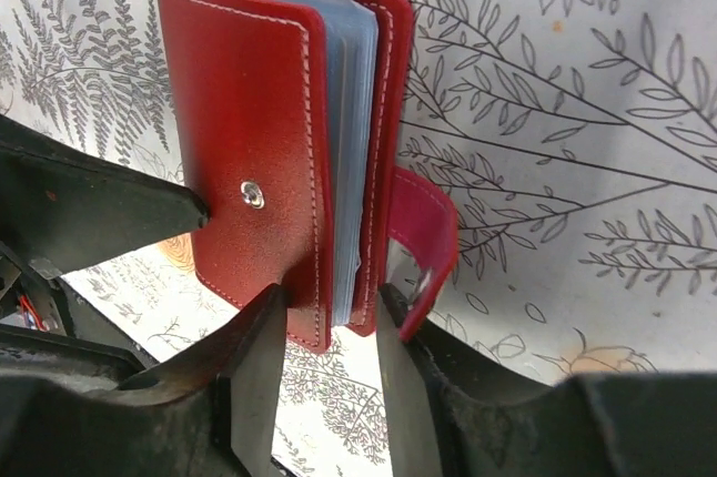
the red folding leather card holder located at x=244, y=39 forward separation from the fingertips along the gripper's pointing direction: 0.022 m.
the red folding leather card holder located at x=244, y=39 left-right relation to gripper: Left.
